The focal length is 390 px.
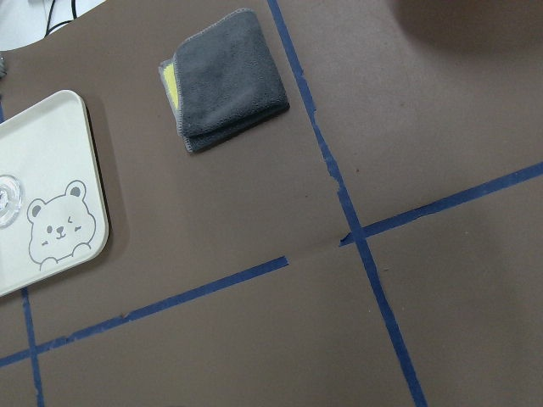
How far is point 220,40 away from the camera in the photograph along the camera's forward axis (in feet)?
1.415

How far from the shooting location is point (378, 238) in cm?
35.5

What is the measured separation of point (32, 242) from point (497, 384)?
1.678 ft

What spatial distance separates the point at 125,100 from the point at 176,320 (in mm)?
268

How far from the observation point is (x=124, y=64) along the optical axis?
19.17 inches

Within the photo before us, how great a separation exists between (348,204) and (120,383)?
301 millimetres

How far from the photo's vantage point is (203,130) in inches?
16.22

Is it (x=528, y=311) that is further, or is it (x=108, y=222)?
(x=108, y=222)

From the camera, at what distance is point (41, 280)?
0.468m

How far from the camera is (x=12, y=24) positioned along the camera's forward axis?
2.363 feet

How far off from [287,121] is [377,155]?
98 mm

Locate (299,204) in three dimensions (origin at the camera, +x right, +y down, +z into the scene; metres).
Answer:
(0.026, 0.002, 0.384)

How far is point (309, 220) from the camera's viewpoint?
0.378 meters

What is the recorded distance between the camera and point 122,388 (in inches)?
16.13

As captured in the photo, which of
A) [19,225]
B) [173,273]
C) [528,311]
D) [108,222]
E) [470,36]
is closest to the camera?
[528,311]

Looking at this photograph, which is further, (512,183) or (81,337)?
(81,337)

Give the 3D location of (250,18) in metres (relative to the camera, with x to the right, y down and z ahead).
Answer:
(-0.024, -0.200, 0.426)

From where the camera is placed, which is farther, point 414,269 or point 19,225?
point 19,225

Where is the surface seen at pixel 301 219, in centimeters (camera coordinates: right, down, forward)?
(2.8, 1.6, 38.1)

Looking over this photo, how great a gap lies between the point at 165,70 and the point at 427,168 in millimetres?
311

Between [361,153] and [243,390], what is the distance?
0.823 feet

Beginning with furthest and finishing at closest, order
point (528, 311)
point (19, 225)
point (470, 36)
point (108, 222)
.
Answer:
1. point (19, 225)
2. point (108, 222)
3. point (470, 36)
4. point (528, 311)

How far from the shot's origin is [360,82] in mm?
386
